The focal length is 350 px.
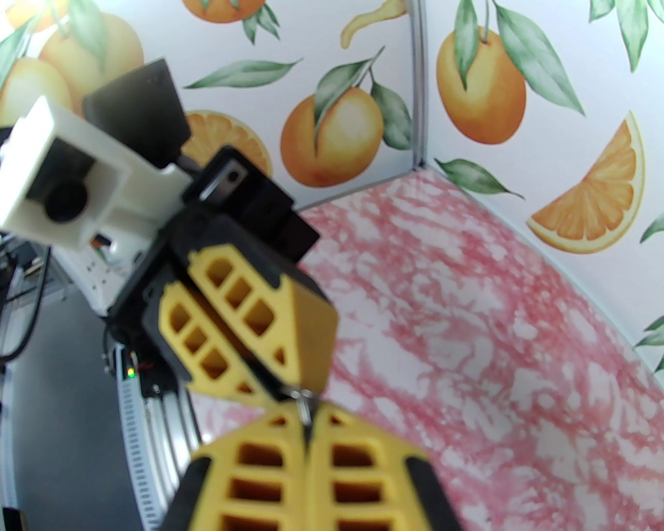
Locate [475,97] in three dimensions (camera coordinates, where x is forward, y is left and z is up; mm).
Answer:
(645, -363, 340)

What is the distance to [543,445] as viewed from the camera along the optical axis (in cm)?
33.2

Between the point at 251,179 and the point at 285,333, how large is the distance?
8.1cm

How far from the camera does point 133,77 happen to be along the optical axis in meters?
0.153

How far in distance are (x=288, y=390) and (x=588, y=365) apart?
1.870 ft

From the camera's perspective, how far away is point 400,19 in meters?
0.666

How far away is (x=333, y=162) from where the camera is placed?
2.809 feet

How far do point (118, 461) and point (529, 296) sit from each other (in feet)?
2.468

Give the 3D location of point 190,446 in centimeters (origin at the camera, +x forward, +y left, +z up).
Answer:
(42.1, 17.8, -28.8)

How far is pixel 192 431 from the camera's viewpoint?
439mm

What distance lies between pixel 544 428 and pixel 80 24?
1037mm

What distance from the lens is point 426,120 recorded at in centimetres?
84.6

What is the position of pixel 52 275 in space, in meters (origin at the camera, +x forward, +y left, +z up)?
(0.683, 0.659, -0.062)

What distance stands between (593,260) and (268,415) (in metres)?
0.681

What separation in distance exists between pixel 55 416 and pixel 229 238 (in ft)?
2.121

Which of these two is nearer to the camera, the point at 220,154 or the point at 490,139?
the point at 220,154

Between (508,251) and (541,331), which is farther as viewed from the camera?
(508,251)

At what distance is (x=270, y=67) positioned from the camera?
64.8 centimetres

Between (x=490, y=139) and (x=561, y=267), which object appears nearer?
(x=561, y=267)

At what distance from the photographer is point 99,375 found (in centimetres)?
51.8

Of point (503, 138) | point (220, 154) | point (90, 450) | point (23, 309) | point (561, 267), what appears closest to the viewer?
point (220, 154)

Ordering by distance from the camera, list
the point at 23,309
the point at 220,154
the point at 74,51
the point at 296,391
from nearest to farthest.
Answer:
1. the point at 296,391
2. the point at 220,154
3. the point at 74,51
4. the point at 23,309

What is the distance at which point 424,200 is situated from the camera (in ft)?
2.526
